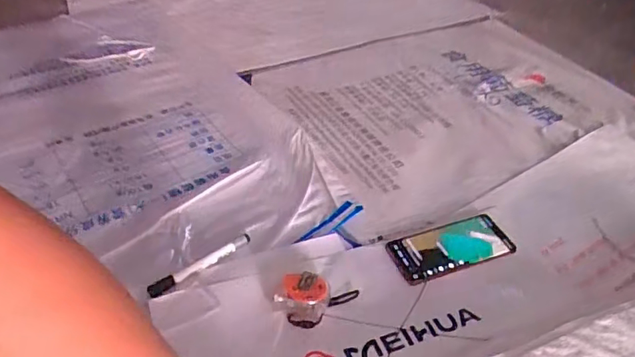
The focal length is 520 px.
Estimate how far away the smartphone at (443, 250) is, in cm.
71.6
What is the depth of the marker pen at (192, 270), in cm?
66.7
